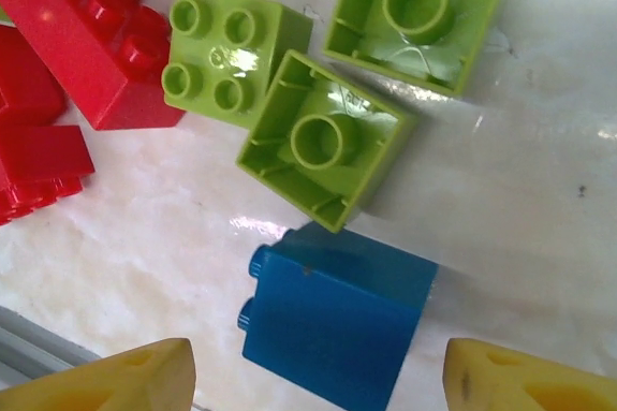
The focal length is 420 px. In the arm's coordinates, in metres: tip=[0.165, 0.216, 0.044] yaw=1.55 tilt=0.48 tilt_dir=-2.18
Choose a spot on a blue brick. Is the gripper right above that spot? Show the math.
Blue brick: pixel (333, 319)
Spot straight below the gripper: (327, 348)
Offset right in the picture ≈ 0.001 m
Offset up in the picture ≈ 0.008 m
Picture right, in the arm's axes = (cos(yaw), sin(yaw)) = (cos(1.55), sin(1.55)) = (0.021, 1.000)
Picture up, in the arm's axes = (-sin(yaw), cos(yaw)) = (-1.000, 0.021)
Move = offset right × picture right + offset up × picture up = 0.001 × (0.021, 1.000) + 0.008 × (-1.000, 0.021) = (-0.008, 0.001) m
New position = tip + move = (0.165, 0.216) + (-0.008, 0.001) = (0.157, 0.217) m
Distance to move = √((-0.008)² + 0.001²) = 0.008 m
Lined up (within 0.02 m)? 0.008 < 0.02, so yes
